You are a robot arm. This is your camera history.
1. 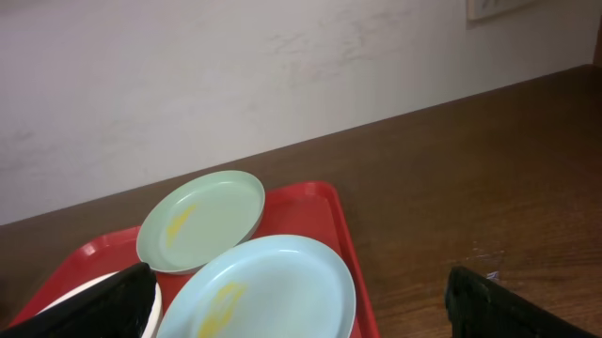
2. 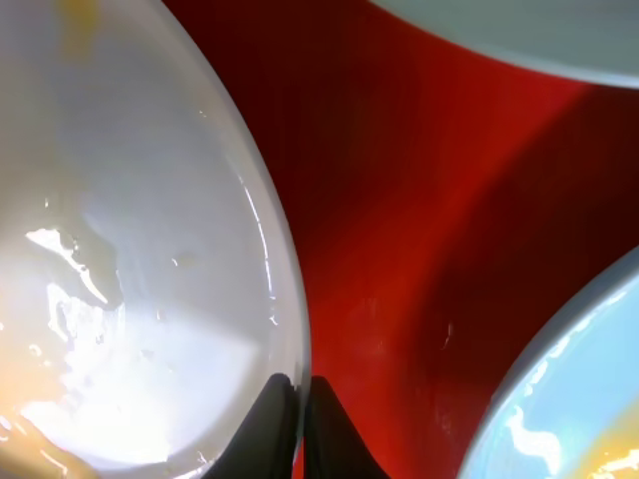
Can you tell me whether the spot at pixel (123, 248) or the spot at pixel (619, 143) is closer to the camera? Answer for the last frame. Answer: the spot at pixel (619, 143)
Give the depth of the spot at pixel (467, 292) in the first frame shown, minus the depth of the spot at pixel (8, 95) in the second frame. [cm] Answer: -2.0 cm
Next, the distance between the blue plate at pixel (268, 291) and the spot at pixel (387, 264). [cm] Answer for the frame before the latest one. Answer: approx. 12.4 cm
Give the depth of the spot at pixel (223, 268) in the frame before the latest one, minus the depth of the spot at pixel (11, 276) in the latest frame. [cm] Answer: 22.5 cm
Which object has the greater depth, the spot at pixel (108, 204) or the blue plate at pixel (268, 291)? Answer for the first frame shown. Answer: the spot at pixel (108, 204)
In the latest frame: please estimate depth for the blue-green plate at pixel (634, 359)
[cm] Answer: approx. 8.9 cm
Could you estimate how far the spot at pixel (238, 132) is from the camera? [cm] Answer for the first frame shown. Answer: approx. 62.1 cm
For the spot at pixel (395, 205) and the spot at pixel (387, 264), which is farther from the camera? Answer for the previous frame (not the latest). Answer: the spot at pixel (395, 205)
